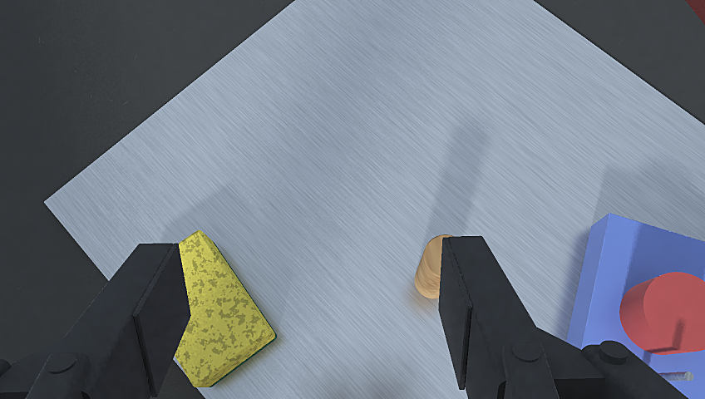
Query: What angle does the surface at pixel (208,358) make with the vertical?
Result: 90 degrees
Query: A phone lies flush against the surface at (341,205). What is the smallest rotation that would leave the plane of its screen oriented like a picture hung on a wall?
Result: 90 degrees
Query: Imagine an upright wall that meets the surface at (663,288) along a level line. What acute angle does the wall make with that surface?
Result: 90 degrees
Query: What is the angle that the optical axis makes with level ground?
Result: 71 degrees
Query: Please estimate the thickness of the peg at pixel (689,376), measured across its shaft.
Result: 0.5 centimetres
